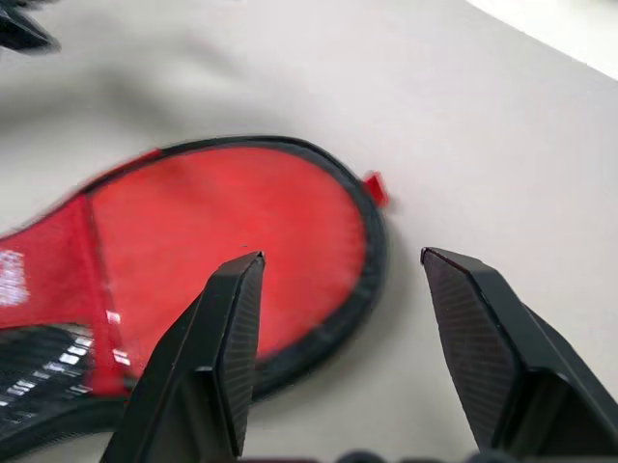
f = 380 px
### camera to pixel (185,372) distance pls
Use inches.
2.3

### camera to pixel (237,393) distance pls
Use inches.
2.7

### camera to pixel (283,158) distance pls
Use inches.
8.9

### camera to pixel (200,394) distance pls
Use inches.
2.4

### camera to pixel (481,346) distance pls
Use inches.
2.7

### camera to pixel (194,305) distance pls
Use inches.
2.9

